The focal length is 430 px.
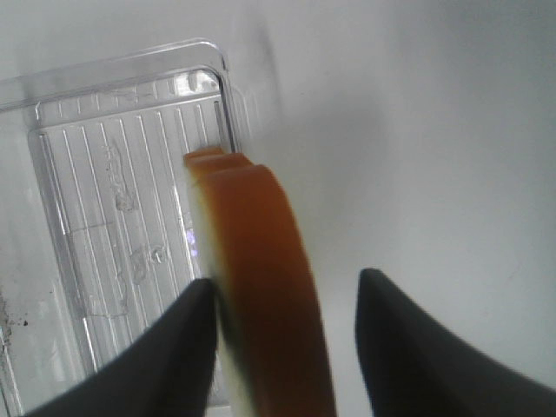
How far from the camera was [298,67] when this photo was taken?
22.0cm

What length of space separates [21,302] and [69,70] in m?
0.137

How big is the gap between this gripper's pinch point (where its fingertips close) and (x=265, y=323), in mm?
20

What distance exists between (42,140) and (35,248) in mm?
63

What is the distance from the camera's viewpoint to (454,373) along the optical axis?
7.0 cm

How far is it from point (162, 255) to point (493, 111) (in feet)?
0.613

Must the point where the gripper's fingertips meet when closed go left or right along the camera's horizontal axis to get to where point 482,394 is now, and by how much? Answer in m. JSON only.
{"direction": "right", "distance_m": 0.029}

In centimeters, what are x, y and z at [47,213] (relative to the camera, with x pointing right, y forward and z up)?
(-12.9, 24.6, -1.1)

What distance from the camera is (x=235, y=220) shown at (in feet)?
0.352

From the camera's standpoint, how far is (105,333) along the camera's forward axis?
25.2 centimetres

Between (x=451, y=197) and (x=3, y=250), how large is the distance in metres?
0.250

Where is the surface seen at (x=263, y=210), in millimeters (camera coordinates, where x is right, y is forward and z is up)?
(-4, 109, -4)

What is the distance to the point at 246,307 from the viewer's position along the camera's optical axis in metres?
0.101

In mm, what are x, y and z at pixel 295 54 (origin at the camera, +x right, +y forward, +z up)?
(9, 219, 70)

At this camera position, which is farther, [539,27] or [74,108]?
[74,108]

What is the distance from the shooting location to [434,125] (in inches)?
8.53

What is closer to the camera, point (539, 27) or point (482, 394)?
point (482, 394)

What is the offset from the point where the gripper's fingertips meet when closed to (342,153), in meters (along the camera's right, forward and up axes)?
(0.033, 0.103, 0.052)

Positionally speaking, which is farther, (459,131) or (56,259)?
(56,259)

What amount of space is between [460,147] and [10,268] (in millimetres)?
257

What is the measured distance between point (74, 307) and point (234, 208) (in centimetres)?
18.9

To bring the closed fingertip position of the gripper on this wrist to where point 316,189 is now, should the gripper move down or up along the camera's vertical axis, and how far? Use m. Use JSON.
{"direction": "up", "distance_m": 0.033}

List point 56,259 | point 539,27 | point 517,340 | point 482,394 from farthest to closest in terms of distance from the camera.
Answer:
point 56,259
point 517,340
point 539,27
point 482,394

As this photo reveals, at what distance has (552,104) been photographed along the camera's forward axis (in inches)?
8.24

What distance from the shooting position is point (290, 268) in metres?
0.106

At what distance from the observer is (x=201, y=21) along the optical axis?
0.223m

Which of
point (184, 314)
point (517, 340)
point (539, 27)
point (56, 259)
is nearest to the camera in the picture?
point (184, 314)
